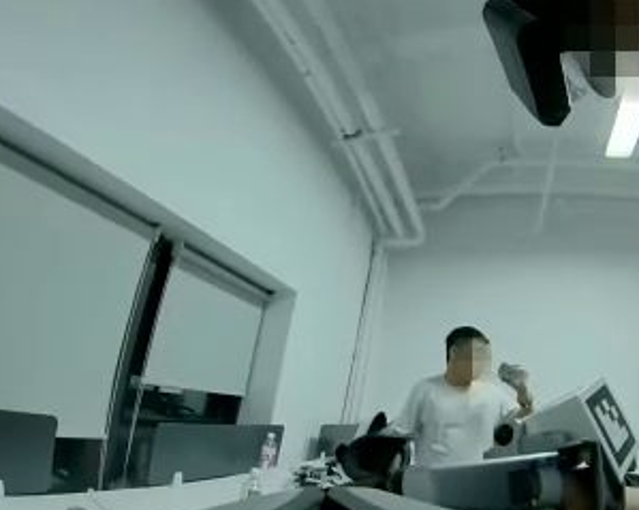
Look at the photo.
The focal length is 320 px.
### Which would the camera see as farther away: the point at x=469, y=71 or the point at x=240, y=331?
the point at x=469, y=71

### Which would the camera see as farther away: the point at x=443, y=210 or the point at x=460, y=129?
the point at x=443, y=210

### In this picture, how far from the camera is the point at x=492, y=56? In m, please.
2.00 meters

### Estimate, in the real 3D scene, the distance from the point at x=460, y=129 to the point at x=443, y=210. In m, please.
0.83 meters

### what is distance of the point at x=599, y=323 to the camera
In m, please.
2.14 meters

